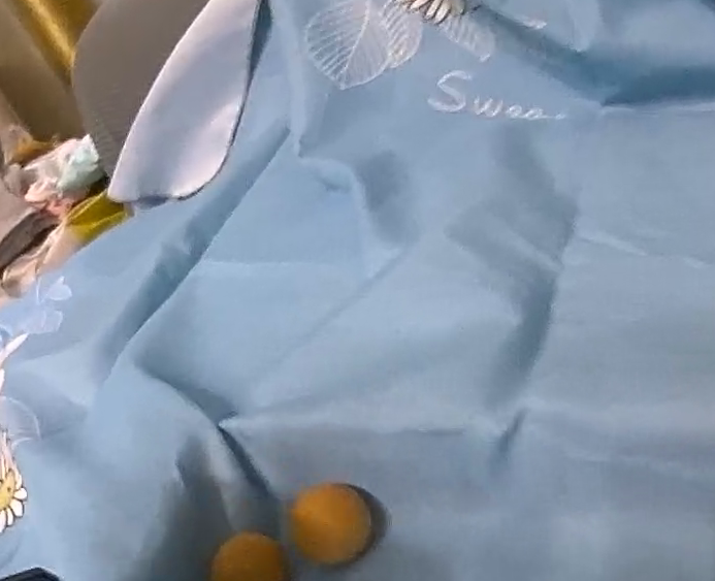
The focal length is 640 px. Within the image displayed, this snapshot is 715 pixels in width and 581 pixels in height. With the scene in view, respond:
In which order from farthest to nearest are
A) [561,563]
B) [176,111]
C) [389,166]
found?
1. [176,111]
2. [389,166]
3. [561,563]

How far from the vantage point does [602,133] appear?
1.132 ft

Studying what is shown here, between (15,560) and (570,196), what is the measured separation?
0.32 metres

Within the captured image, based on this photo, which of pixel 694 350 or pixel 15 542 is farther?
pixel 15 542

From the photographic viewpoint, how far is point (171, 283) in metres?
0.38

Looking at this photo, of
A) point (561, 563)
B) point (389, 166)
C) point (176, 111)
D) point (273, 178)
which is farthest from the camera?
point (176, 111)

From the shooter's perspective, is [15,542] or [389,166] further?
[389,166]

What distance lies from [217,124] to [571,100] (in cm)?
27.2

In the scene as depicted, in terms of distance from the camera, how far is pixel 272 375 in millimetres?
252

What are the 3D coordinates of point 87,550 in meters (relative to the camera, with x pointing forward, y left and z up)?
(0.223, 0.110, -0.099)

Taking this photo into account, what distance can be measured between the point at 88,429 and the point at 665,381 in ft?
0.84

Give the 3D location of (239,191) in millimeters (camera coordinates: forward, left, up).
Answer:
(424, 78, 69)

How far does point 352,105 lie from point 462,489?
0.957 feet

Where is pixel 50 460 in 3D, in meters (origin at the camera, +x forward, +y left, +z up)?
(0.273, 0.149, -0.074)

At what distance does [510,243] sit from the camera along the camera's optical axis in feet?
0.84

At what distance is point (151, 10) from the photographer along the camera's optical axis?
20.11 inches

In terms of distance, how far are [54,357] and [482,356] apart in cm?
26.5

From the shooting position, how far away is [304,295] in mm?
315

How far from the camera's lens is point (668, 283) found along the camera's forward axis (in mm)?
226

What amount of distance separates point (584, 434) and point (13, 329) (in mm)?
433

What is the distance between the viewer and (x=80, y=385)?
327 millimetres

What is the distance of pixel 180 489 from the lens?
0.669 feet

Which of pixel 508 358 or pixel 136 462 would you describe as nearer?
pixel 508 358
